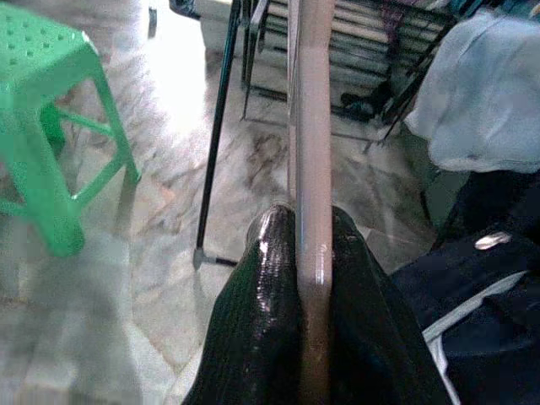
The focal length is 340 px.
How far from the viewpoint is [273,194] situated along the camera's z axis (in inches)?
40.02

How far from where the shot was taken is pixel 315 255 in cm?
6.4

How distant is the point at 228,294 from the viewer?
6.4 cm

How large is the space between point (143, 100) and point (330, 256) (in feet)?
4.07

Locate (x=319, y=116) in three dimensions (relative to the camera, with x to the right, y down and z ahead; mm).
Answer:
(10, -16, 69)

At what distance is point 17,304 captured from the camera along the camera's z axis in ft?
2.32

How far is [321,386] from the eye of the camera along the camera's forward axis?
2.43 inches

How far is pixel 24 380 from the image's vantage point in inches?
24.92

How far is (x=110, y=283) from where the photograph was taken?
0.77m

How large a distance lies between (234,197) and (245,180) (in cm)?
7.9

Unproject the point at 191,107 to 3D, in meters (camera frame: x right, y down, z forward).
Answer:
(-0.275, -0.317, 1.198)

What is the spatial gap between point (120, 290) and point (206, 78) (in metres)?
0.88

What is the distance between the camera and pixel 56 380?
641 millimetres

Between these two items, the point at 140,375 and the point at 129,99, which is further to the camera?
the point at 129,99

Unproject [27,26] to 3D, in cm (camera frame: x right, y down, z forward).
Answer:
(-44.1, -31.3, 62.7)

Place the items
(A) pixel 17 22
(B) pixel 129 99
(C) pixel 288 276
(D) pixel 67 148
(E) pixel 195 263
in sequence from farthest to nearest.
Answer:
(B) pixel 129 99, (D) pixel 67 148, (E) pixel 195 263, (A) pixel 17 22, (C) pixel 288 276

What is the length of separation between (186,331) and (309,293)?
2.442 ft

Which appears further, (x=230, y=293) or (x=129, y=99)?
(x=129, y=99)

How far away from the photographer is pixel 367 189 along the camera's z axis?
3.637 feet

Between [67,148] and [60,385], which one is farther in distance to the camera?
[67,148]

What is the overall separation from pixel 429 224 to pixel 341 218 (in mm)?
1094

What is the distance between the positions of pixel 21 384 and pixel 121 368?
6.54 inches

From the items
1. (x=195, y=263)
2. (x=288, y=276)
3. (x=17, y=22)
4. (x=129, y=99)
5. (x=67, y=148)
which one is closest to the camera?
(x=288, y=276)
